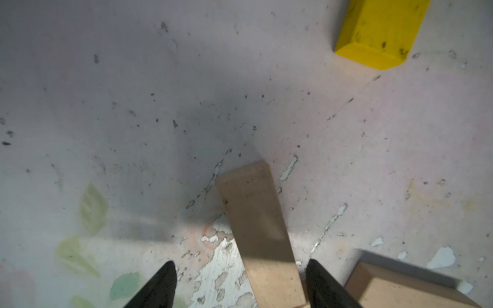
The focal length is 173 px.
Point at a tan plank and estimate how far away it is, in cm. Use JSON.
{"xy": [259, 234], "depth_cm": 9.6}
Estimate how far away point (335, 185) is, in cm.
10.7
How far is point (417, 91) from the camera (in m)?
0.10
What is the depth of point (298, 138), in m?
0.10
